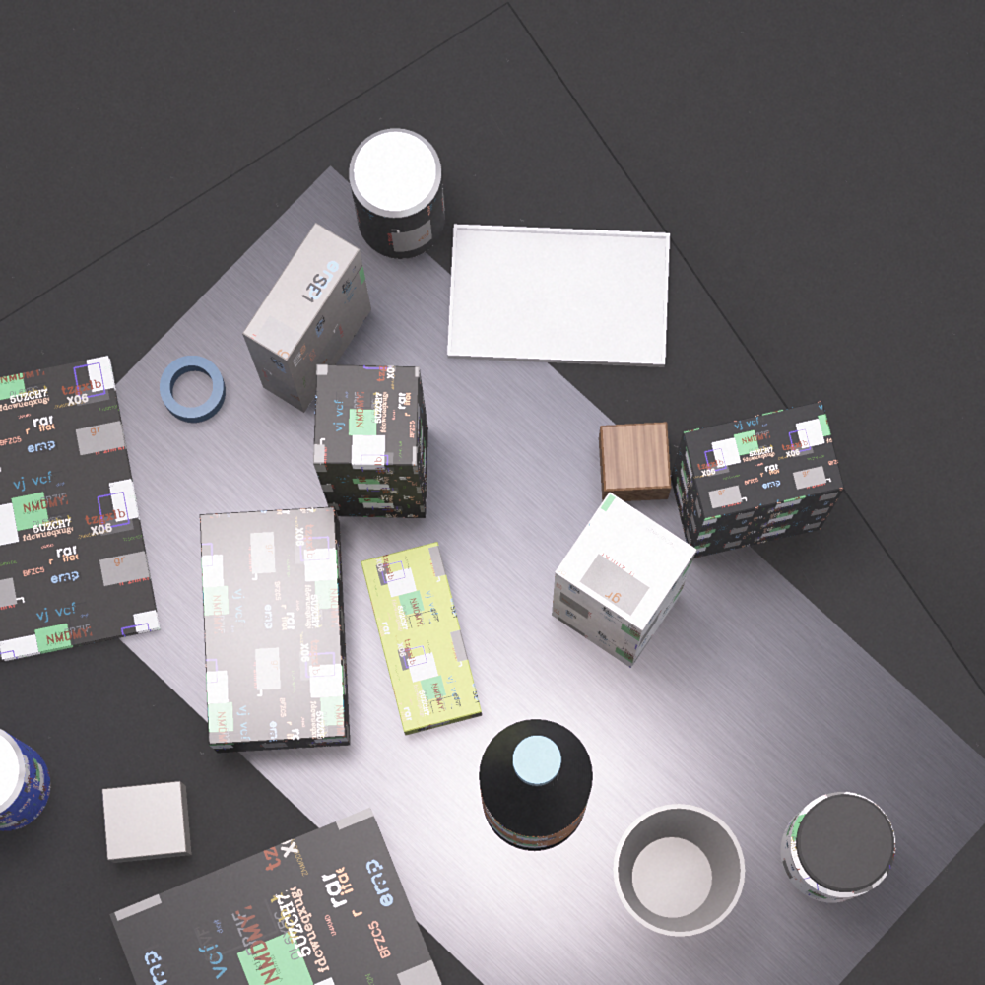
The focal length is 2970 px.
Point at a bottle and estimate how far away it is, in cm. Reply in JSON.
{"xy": [535, 784], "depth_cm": 186.1}
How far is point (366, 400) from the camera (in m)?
1.997
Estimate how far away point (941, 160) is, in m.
2.879
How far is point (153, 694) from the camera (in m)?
2.168
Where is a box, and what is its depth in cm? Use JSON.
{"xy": [621, 579], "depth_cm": 197.4}
